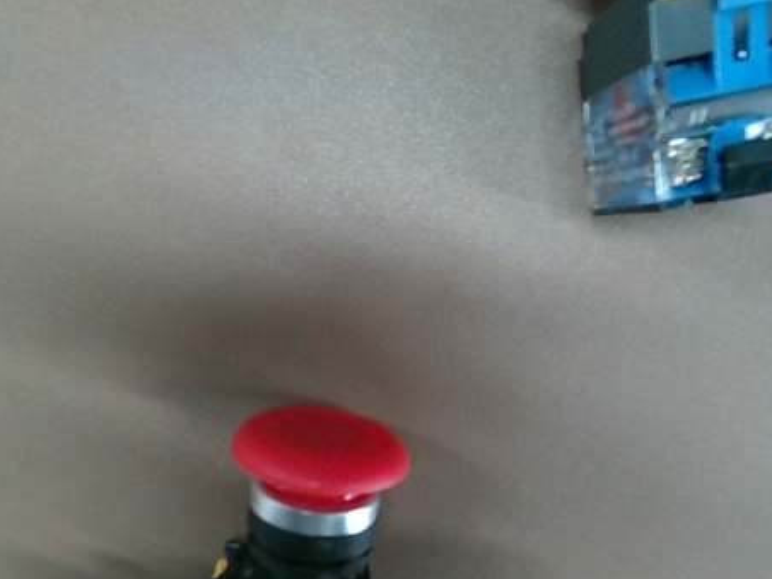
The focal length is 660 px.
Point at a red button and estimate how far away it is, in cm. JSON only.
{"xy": [318, 456], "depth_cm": 13.8}
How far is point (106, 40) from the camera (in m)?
0.148
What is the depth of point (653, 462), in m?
0.160
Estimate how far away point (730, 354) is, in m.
0.153
